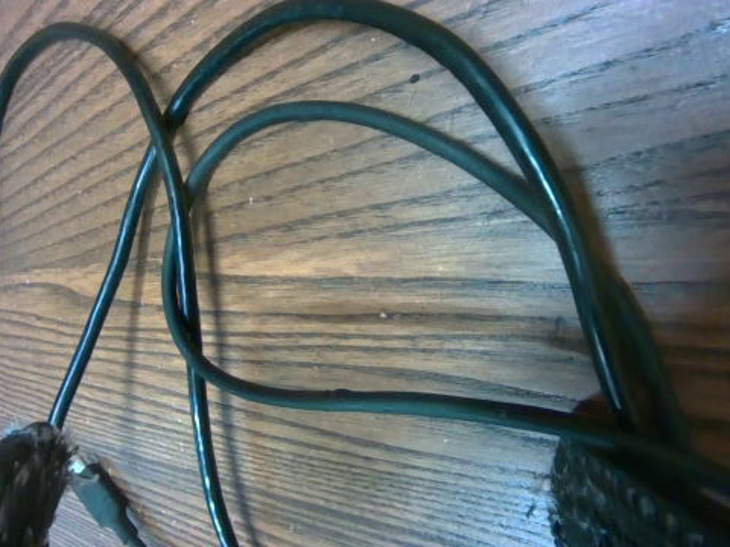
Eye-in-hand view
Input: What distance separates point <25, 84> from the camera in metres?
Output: 0.173 m
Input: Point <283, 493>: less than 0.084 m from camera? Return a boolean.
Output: false
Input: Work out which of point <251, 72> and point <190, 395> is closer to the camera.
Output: point <251, 72>
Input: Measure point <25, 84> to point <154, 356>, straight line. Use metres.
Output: 0.115 m
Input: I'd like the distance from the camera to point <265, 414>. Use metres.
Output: 0.141 m
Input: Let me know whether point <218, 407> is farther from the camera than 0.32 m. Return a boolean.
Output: false
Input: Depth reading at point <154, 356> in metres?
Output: 0.162 m
